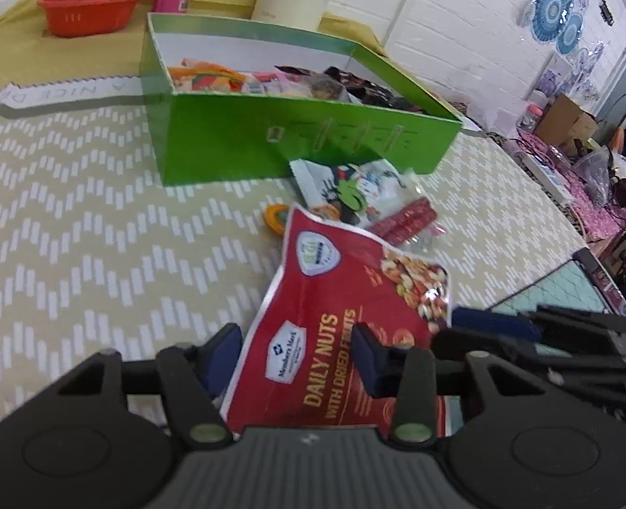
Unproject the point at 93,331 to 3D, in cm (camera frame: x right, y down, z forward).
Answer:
(-10.5, 3.7, 14.1)

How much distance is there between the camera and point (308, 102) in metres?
0.214

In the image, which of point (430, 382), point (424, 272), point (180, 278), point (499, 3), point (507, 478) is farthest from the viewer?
point (499, 3)

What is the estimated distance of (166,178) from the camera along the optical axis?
213 millimetres

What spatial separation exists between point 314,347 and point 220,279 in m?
0.065

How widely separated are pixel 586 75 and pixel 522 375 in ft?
6.781

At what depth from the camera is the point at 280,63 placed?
392 mm

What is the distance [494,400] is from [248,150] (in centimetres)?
20.8

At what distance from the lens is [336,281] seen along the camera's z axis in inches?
7.23

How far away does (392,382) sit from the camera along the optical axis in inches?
3.98

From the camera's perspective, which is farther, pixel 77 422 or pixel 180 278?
pixel 180 278

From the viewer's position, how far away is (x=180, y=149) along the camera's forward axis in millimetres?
200

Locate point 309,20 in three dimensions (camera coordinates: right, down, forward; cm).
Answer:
(-0.7, -43.4, 54.6)

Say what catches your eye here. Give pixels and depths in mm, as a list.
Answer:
- green box (301,140): 241 mm
- red nut pouch (339,337): 165 mm

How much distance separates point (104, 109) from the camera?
0.826 feet

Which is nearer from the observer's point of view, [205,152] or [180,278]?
[180,278]

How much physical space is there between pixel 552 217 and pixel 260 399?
1.660 ft

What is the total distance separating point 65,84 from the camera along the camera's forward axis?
0.857ft
